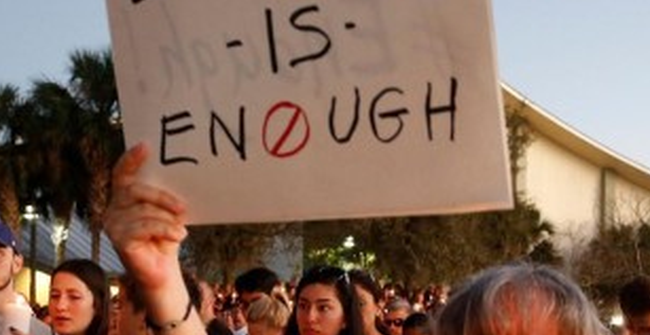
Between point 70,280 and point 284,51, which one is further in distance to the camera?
point 70,280

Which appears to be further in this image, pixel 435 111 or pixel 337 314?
pixel 337 314

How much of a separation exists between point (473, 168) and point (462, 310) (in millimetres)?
318

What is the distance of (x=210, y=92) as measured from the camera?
2.22 m

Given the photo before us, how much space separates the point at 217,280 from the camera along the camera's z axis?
40.0 m

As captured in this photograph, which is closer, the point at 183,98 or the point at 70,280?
the point at 183,98

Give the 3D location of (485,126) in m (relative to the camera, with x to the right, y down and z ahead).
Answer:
(0.28, -0.07, 2.00)

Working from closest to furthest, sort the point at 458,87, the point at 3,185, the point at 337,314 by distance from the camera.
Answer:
the point at 458,87 < the point at 337,314 < the point at 3,185

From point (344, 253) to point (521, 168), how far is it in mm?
15968

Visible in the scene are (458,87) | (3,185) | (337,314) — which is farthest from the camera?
(3,185)

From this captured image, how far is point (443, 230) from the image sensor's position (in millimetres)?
43638

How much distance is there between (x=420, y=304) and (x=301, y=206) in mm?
23152

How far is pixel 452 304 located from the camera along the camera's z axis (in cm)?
221

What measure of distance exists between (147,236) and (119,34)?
50 centimetres

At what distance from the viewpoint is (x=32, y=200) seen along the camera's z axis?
1467 inches

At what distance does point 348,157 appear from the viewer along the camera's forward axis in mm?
2131

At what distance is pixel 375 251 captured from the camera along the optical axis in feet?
144

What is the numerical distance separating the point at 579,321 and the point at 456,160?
0.40 meters

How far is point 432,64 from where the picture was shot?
2.06 metres

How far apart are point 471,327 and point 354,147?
404 mm

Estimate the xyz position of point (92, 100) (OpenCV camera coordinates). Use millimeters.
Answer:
(-7331, -2092, 37427)

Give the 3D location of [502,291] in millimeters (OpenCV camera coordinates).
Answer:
(337, 235, 2145)

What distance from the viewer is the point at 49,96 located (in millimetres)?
37257
